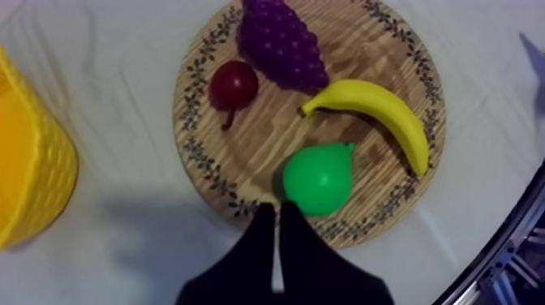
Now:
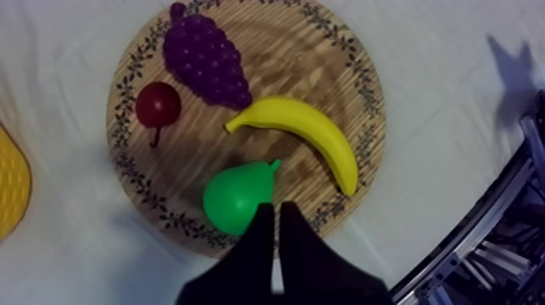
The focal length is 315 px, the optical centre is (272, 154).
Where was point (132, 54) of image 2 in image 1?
[204, 38]
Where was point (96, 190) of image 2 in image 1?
[156, 177]
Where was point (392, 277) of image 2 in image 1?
[456, 264]
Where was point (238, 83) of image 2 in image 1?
[317, 63]
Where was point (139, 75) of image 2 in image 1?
[212, 58]
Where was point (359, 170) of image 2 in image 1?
[428, 151]
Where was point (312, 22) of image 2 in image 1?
[374, 16]
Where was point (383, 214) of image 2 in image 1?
[448, 198]
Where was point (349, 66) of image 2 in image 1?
[410, 56]
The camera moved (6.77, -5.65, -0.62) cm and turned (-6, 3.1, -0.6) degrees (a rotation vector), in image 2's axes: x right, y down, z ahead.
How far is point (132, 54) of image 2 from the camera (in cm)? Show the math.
Match in image 1: (204, 38)
Lens distortion: too large to triangulate
Depth by eye ~ 33.9 cm
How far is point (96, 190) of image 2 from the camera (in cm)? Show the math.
Match in image 1: (156, 177)
Lens distortion: too large to triangulate
Depth by eye ~ 35.1 cm
